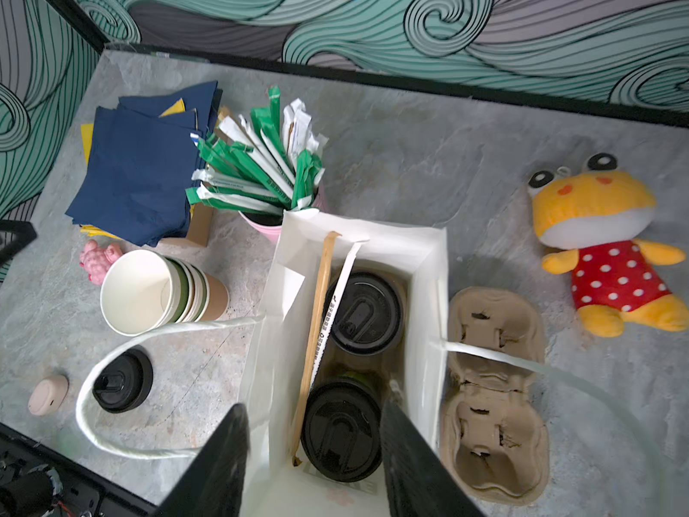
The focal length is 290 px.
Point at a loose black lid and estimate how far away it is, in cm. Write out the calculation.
Position in the image: (123, 380)
Endpoints: (108, 364), (143, 401)
Span in pixels = √((143 − 108)² + (401 − 364)²) = 51 px
Actual span ≈ 7.8 cm
Depth = focal length × actual span ÷ span in pixels = 290 × 7.8 ÷ 51 = 44.4 cm
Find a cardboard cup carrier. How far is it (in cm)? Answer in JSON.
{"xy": [491, 403], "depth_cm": 34.9}
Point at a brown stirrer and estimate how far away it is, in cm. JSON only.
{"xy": [317, 322], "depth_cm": 25.4}
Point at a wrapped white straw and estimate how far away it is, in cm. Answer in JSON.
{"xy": [345, 278], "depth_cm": 24.9}
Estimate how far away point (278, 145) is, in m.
0.307
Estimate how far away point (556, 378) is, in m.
0.381
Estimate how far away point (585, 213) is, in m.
0.346
